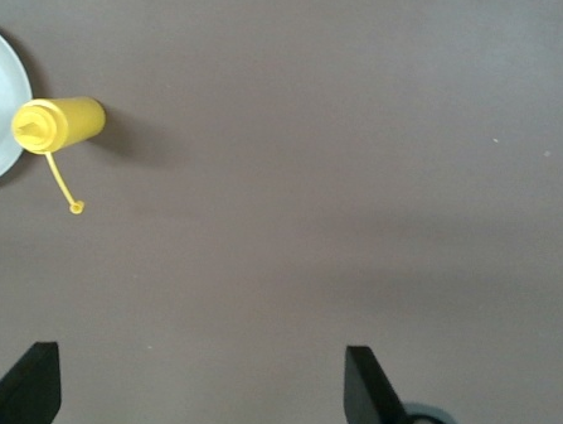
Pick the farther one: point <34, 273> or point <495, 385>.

Point <495, 385> is more distant.

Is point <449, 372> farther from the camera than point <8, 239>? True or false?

True

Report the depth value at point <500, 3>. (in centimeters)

About 54.3 cm from the camera.

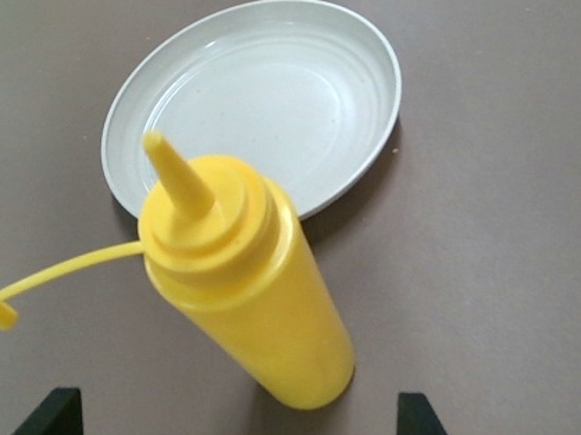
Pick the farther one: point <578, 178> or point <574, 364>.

Point <578, 178> is more distant.

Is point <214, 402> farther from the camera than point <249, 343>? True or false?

True

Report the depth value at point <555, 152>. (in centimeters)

About 30.2 cm from the camera.

